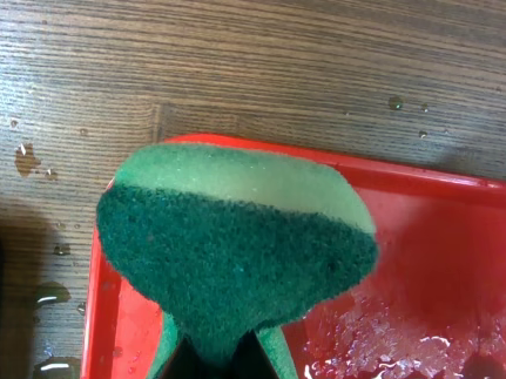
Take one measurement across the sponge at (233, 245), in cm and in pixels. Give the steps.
Real size ≈ 4.7 cm
Edge pixels: (116, 179), (327, 298)
Apparent size = √((327 − 116)² + (298 − 179)²) = 242 px
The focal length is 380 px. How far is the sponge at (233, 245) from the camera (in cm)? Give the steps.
Depth = focal length × real size / apparent size = 380 × 4.7 / 242 = 7.4 cm
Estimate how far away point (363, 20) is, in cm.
17.5
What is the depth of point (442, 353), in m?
0.228
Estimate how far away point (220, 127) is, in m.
0.179
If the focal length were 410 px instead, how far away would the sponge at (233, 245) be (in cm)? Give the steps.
Depth = focal length × real size / apparent size = 410 × 4.7 / 242 = 8.0 cm
